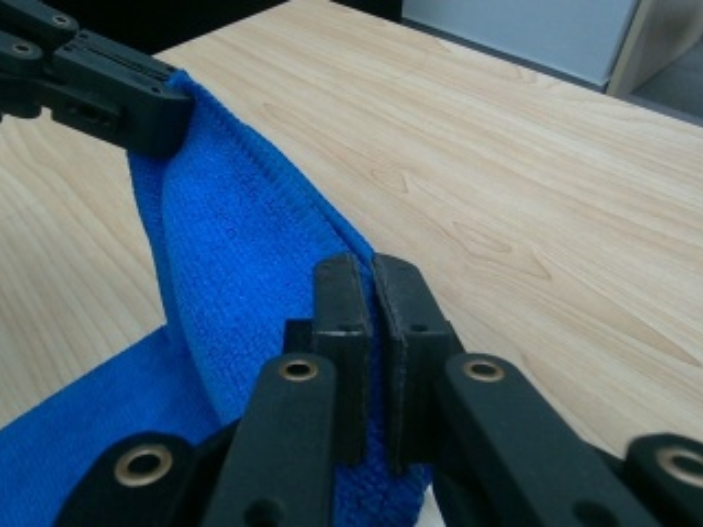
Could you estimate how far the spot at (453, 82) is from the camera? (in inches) 15.5 inches
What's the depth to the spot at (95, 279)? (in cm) 26.2 centimetres
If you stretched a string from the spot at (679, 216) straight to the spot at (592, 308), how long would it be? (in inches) 3.7 inches
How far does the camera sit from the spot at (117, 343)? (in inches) 9.2 inches
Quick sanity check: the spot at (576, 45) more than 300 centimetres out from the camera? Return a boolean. false
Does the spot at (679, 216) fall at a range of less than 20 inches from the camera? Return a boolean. true
